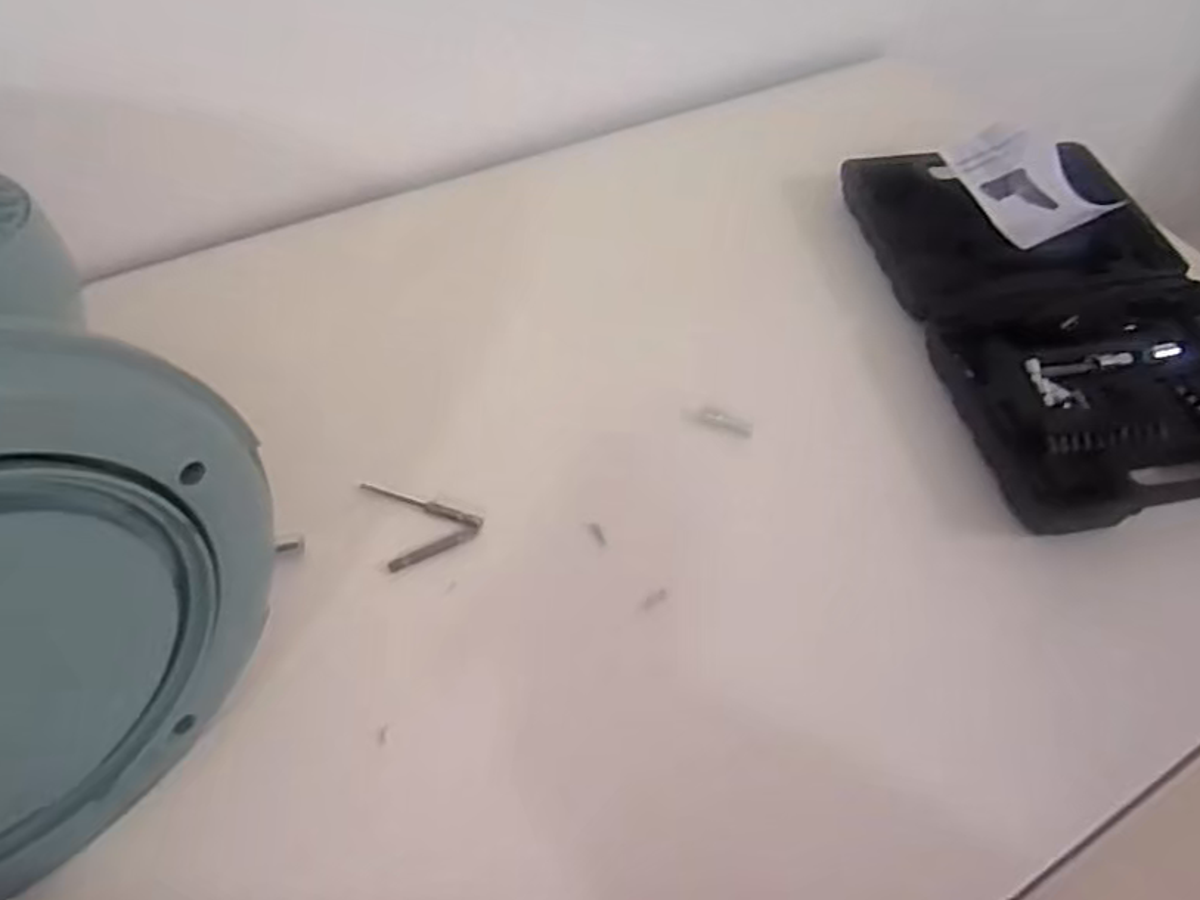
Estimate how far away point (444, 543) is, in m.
0.517
